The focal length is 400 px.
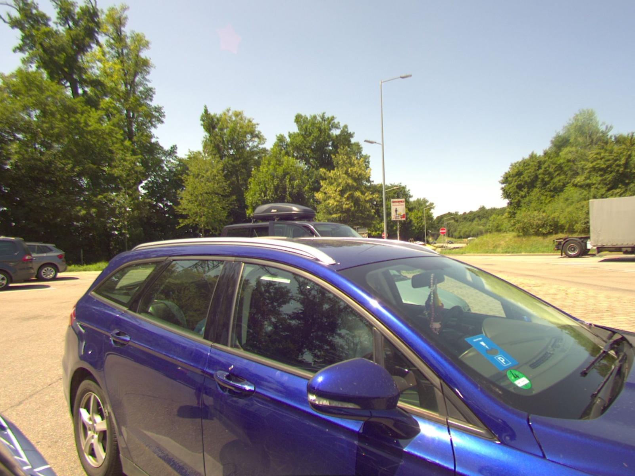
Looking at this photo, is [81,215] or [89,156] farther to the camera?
[89,156]

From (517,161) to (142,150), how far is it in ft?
144

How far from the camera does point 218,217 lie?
34.5 meters

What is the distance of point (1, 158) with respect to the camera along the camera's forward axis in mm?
26748

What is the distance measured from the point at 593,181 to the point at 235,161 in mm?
37546

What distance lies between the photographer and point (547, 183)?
1761 inches

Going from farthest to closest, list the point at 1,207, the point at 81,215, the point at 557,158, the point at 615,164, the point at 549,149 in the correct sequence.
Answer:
the point at 549,149, the point at 557,158, the point at 615,164, the point at 1,207, the point at 81,215

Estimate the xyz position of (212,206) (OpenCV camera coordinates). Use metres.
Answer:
(-8.23, -2.43, 31.21)

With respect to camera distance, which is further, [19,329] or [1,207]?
[1,207]

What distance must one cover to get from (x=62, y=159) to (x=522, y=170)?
4553 cm

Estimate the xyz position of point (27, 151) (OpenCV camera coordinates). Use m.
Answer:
(-17.28, -5.00, 23.86)

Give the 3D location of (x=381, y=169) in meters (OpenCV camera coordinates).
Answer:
(4.44, -4.55, 27.08)

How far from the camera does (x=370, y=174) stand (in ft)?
78.8

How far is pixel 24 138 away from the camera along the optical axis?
28.4 m

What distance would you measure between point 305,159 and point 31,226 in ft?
159

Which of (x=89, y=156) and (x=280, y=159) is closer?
(x=89, y=156)

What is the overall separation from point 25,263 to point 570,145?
178 feet

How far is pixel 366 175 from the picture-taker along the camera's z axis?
24.2m

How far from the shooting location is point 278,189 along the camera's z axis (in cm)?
3450

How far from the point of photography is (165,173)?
3993 cm

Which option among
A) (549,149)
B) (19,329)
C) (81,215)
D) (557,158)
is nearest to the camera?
(19,329)

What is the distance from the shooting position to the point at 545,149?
49.0 meters

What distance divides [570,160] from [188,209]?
43.9 metres
